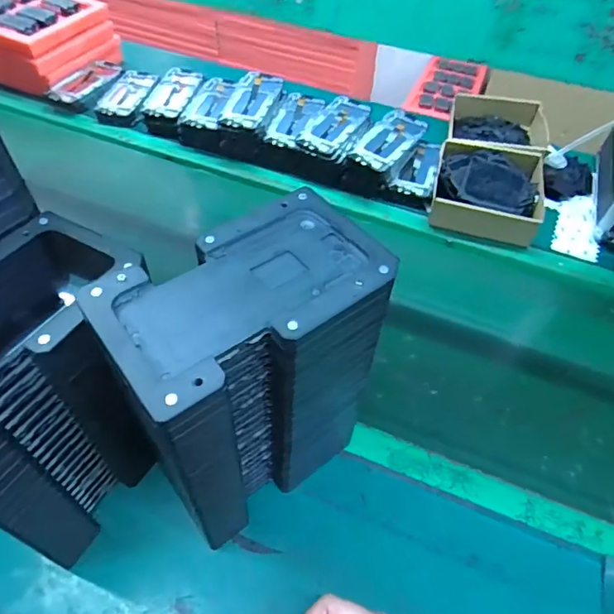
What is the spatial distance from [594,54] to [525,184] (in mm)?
592

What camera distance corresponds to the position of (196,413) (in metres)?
0.263

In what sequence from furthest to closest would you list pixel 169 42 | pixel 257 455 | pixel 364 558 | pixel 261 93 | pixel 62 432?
pixel 169 42
pixel 261 93
pixel 364 558
pixel 257 455
pixel 62 432

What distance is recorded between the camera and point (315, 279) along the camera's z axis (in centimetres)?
32.0

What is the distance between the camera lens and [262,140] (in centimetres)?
82.4

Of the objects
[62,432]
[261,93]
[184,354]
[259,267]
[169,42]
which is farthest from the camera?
[169,42]

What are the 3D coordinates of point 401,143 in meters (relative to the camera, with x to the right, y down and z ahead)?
(0.157, -0.272, 0.789)

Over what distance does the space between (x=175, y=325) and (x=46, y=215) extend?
191 mm

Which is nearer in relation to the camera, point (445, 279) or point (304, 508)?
point (304, 508)

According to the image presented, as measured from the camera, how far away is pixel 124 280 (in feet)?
0.989

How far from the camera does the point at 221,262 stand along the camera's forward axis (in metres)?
0.323

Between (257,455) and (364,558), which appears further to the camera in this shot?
(364,558)

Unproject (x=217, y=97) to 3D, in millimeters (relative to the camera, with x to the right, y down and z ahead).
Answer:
(-170, -397, 900)

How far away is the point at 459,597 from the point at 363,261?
0.349 meters

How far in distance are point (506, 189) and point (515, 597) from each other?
56.9 centimetres

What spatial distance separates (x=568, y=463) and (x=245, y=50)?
191.9 centimetres

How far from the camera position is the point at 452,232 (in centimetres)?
76.6

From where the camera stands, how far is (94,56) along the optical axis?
39.38 inches

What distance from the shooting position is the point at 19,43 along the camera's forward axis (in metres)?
0.885

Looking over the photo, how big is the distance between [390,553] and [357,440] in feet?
0.382

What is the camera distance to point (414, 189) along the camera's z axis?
790mm

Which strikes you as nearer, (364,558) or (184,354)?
(184,354)

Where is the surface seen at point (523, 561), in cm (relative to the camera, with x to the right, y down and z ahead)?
(21.3, 25.0, 46.7)
